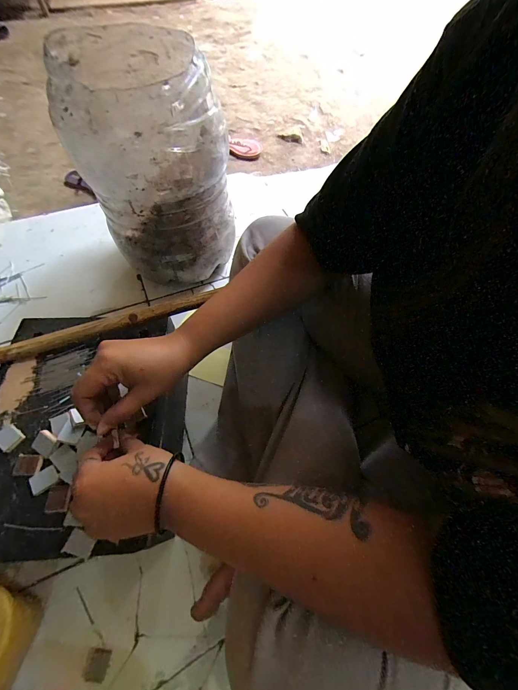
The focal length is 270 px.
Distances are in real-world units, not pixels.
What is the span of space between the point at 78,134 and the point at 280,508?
1.544 feet

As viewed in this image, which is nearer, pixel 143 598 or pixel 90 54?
pixel 143 598

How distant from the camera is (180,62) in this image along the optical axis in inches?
17.40

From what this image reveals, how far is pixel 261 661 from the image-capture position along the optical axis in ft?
0.620

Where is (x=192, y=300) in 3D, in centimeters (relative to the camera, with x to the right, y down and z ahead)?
(-8.8, -5.9, 37.1)

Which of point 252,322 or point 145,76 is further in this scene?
point 145,76

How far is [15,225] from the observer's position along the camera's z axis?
0.705 m

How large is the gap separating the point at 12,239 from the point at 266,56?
1895 mm

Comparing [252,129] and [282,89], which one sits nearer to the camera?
[252,129]

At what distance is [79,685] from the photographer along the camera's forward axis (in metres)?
0.304

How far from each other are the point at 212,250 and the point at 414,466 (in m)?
0.467

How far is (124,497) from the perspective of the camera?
218 millimetres

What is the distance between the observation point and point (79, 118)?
33.2cm

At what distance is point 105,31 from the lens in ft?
1.314

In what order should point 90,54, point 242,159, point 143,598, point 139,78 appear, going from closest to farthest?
point 143,598 → point 90,54 → point 139,78 → point 242,159

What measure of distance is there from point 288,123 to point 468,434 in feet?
4.357

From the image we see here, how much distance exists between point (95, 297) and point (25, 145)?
101.2 centimetres

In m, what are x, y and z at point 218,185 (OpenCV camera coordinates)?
(-0.066, -0.264, 0.458)

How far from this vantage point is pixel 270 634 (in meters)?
0.192

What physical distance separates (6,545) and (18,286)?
53.2 centimetres

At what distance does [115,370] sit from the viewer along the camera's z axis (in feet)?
0.787

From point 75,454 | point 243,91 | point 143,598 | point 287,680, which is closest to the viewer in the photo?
point 287,680

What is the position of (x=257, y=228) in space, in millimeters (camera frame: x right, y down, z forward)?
(-1, -168, 399)
